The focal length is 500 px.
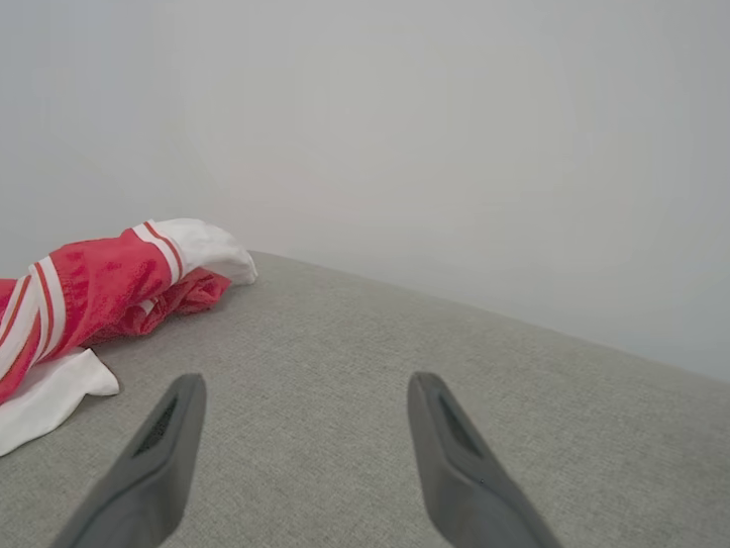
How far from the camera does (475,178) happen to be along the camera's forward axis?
0.490 metres

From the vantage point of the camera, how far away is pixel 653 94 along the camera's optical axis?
0.419 m

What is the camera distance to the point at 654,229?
1.453ft

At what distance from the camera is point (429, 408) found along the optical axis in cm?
9.5

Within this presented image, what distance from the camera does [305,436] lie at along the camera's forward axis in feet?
0.854

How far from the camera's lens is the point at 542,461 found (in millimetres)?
249

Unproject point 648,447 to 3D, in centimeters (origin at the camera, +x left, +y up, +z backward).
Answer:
(-13.9, -8.6, -26.2)

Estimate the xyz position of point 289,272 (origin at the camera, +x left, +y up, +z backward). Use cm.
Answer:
(7.1, 0.1, -46.4)

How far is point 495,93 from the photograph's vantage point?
1.515 feet

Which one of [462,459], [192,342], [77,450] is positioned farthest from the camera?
[192,342]

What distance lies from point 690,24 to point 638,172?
0.107 meters

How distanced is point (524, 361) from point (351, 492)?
0.505 feet

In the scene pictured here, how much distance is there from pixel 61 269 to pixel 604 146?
434 millimetres

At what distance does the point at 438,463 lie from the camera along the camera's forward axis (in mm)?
87

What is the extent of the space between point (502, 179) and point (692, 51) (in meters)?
0.158

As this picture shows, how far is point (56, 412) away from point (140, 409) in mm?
55

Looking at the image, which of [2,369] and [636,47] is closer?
[2,369]

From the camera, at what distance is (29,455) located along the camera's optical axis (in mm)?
252

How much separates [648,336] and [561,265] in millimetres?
89

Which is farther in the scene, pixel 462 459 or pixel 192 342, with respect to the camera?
pixel 192 342

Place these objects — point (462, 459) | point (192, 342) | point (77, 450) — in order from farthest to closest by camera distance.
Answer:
point (192, 342), point (77, 450), point (462, 459)

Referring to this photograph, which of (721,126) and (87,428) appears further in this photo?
(721,126)

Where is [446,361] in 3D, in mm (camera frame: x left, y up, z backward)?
(-51, -56, -326)
